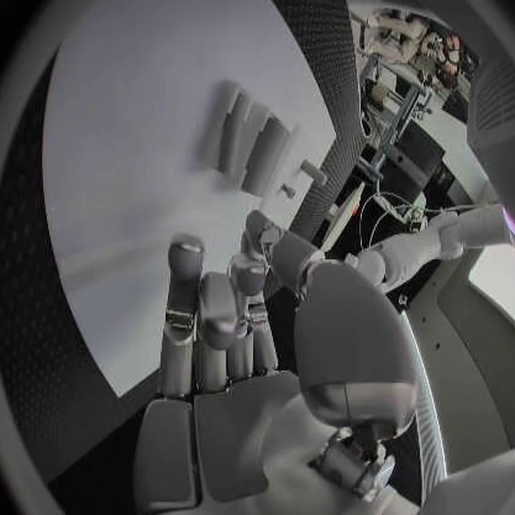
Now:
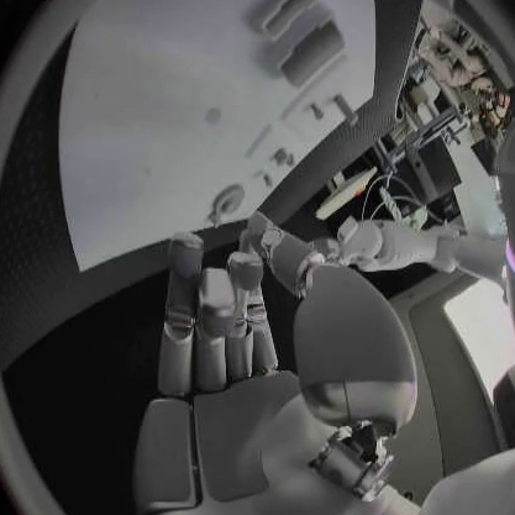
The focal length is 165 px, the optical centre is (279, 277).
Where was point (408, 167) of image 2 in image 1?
[391, 166]
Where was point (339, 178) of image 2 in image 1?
[333, 209]
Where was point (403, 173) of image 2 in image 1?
[388, 178]
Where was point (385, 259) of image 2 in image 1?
[394, 279]
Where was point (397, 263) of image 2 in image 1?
[405, 276]
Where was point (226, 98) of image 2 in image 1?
[204, 232]
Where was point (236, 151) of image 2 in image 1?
[228, 259]
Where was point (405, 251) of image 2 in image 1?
[411, 260]
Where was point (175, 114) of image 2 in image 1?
[167, 269]
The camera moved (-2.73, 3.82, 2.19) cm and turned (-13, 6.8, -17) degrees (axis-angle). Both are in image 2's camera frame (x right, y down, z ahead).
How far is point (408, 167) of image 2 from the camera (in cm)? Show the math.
Same point in image 1: (391, 166)
Lens distortion: too large to triangulate
Depth by eye ~ 88.1 cm
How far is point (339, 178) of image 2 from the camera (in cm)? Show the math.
Same point in image 1: (333, 209)
Lens distortion: too large to triangulate
Depth by eye ~ 116.9 cm
